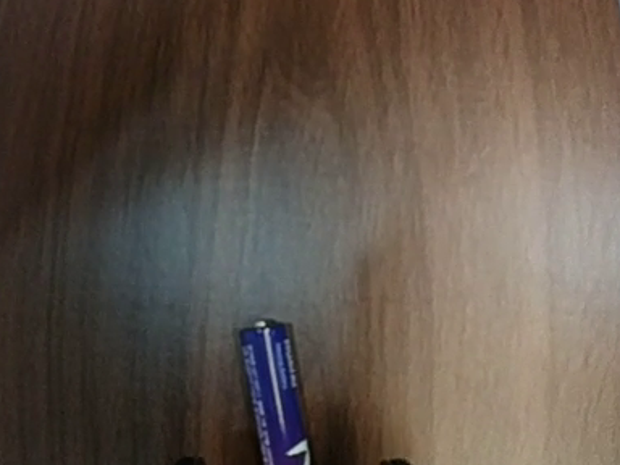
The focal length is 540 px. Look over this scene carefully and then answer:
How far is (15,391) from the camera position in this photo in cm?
12.1

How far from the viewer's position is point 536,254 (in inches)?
4.73

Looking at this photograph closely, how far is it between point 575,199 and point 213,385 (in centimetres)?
9.6

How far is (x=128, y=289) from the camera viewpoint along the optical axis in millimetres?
122

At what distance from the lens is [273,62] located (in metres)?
0.13

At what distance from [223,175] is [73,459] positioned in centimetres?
8.0

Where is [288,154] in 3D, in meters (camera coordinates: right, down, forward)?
(-0.005, -0.018, 0.124)

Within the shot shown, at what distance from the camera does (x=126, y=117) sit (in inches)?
4.97

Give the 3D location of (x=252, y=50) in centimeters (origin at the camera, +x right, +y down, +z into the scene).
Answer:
(-1.4, -4.4, 12.7)

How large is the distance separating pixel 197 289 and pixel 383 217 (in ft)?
0.15

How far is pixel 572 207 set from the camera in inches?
4.75

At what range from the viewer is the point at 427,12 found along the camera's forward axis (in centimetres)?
12.6

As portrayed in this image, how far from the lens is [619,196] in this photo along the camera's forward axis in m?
0.12

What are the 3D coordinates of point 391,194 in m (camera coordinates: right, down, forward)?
(0.019, -0.009, 0.122)

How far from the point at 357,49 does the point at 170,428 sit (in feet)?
0.33

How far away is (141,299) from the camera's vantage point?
0.12 meters

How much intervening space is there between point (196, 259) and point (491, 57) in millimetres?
86

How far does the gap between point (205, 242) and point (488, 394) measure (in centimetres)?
7.4
